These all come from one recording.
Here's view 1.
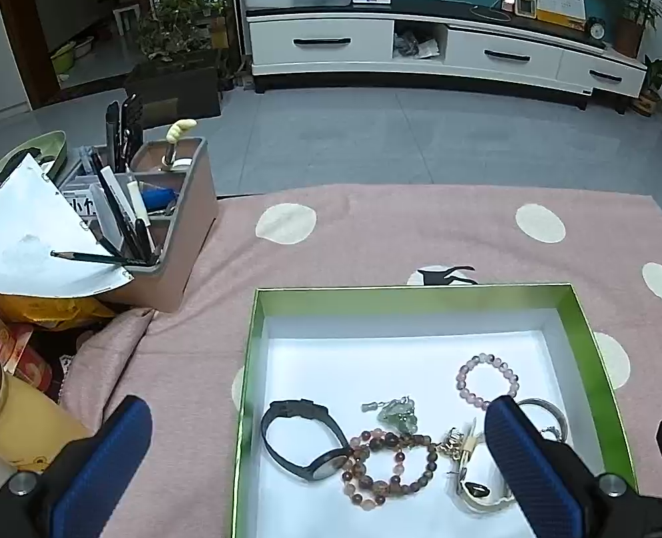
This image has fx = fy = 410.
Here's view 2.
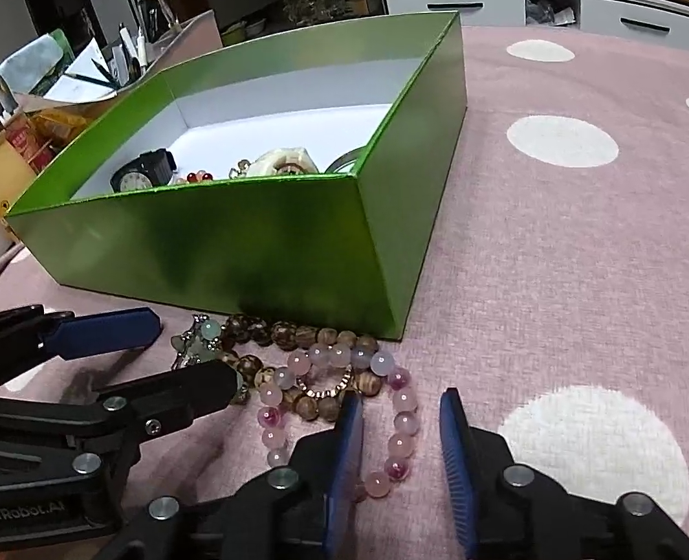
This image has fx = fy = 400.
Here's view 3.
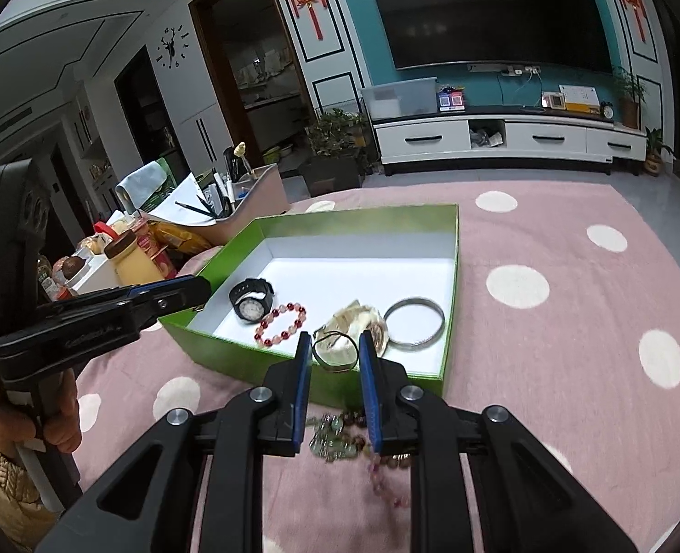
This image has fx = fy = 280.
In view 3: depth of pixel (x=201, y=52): 174.5 centimeters
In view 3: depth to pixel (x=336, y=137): 181.9 centimeters
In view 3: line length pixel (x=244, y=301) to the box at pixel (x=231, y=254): 8.1 centimeters
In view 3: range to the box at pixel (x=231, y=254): 35.0 centimeters
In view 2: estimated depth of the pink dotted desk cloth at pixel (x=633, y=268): 13.8 centimeters
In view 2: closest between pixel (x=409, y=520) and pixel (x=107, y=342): pixel (x=409, y=520)
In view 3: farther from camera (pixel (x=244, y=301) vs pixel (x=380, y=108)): pixel (x=380, y=108)
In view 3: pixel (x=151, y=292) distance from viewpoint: 13.5 centimeters
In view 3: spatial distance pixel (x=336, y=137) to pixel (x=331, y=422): 195.5 centimeters
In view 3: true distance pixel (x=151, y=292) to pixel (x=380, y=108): 179.1 centimeters
